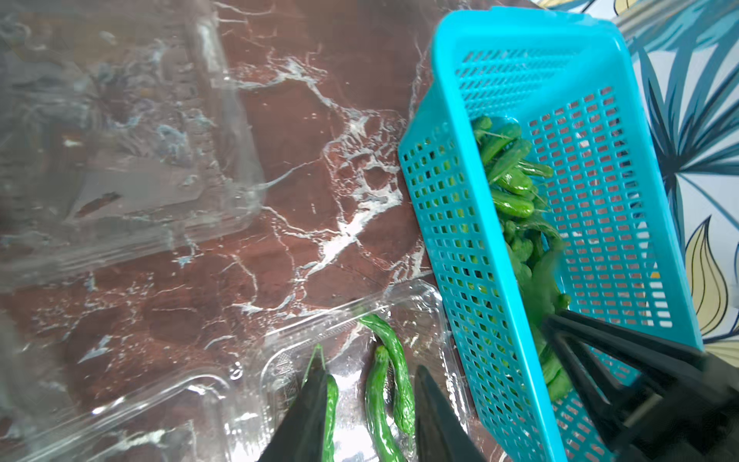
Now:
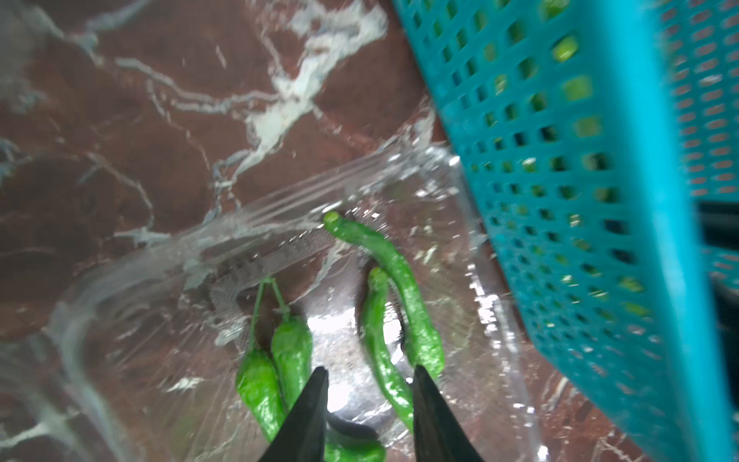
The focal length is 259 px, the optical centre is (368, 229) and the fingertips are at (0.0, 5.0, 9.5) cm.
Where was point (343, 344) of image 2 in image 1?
[351, 401]
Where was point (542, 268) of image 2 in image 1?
[483, 359]
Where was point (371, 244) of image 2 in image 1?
[380, 330]
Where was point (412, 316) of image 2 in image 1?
[401, 384]
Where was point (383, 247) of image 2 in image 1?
[388, 333]
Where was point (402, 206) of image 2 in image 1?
[400, 307]
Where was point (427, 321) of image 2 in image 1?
[410, 389]
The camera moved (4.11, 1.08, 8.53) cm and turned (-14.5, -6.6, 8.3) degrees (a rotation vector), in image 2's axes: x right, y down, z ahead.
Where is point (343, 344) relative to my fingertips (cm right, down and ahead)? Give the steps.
In image 1: (351, 401)
Lens distortion: small
Without the rotation = (351, 401) rotated by (14.5, 6.6, -8.3) degrees = (399, 318)
Disparity in x = 399 - 343 = 56 px
Pixels from centre = 399 - 368 = 31 px
Depth = (focal length * move right - pixels from centre * move ahead) / disparity = (259 * 4.11 - 31 * 8.53) / 56 = (1064.49 - 264.43) / 56 = 800.06 / 56 = 14.3 cm
Right of the camera: about -1.4 cm
Down from the camera: about 5.9 cm
From the fingertips = (right, down, depth) - fingertips = (-1.4, 5.9, 14.3) - (0.0, 5.0, 9.5) = (-1.4, 0.9, 4.8) cm
Would closing now pinch that exact spot? no
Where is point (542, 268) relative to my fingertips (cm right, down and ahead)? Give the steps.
In image 1: (483, 359)
Lens distortion: small
Without the rotation = (483, 359) rotated by (14.5, 6.6, -8.3) degrees = (522, 271)
Disparity in x = 522 - 542 = -20 px
Pixels from centre = 522 - 368 = 154 px
Depth = (focal length * move right - pixels from centre * move ahead) / disparity = (259 * 4.11 - 154 * 8.53) / (-20) = (1064.49 - 1313.62) / (-20) = -249.13 / (-20) = 12.5 cm
Right of the camera = (x - centre x) * depth / focal length = (542 - 368) * 12.5 / 259 = 8.4 cm
Down from the camera = (y - centre y) * depth / focal length = (268 - 229) * 12.5 / 259 = 1.9 cm
From the fingertips = (right, down, depth) - fingertips = (8.4, 1.9, 12.5) - (0.0, 5.0, 9.5) = (8.4, -3.1, 3.0) cm
Would closing now pinch that exact spot? no
